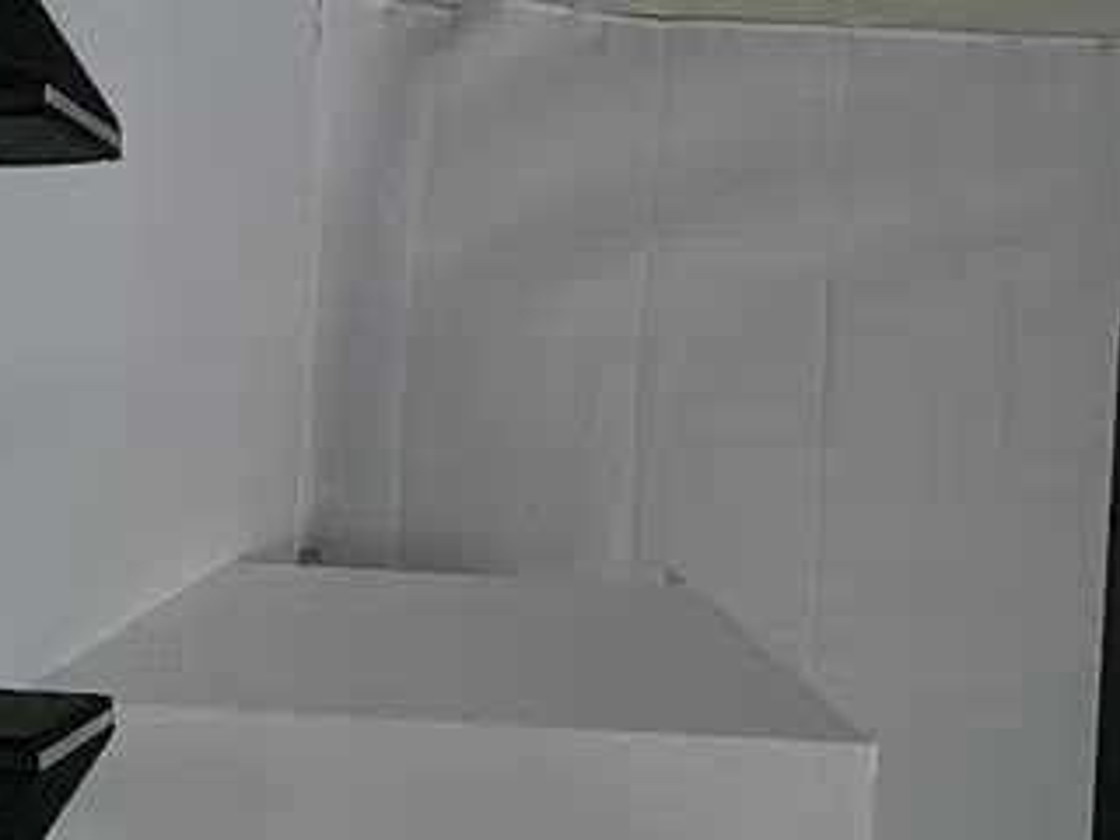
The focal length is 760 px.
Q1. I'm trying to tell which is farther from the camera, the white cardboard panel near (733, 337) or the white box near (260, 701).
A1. the white cardboard panel

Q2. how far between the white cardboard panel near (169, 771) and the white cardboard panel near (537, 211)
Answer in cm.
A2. around 74.3 centimetres

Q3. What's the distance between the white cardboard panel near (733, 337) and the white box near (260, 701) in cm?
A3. around 73.7 centimetres

